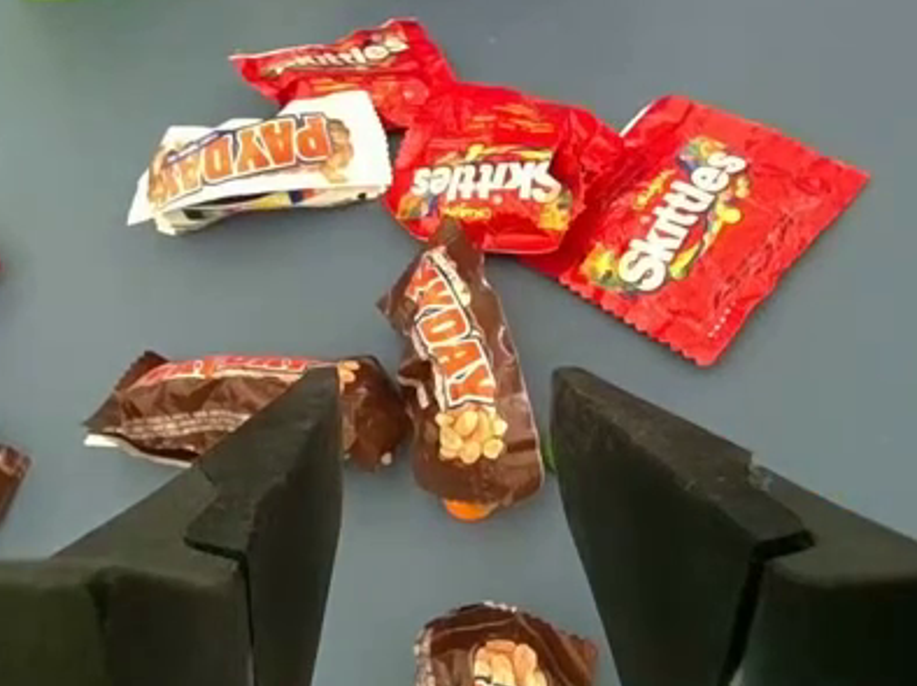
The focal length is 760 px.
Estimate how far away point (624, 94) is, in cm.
27.1
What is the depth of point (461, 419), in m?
0.189
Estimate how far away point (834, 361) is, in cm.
20.0
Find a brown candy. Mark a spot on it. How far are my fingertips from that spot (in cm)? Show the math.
Where the fingertips would meet: pixel (447, 416), depth ≈ 11.0 cm
Brown candy: pixel (459, 382), depth ≈ 19.1 cm
Ahead = object depth - fingertip depth = 19.1 - 11.0 = 8.1 cm
Right of the fingertips ≈ 1.1 cm
Down from the fingertips ≈ 0.6 cm
Distance = √(ahead² + right² + down²) = √(8.1² + 1.1² + 0.6²) = 8.2 cm
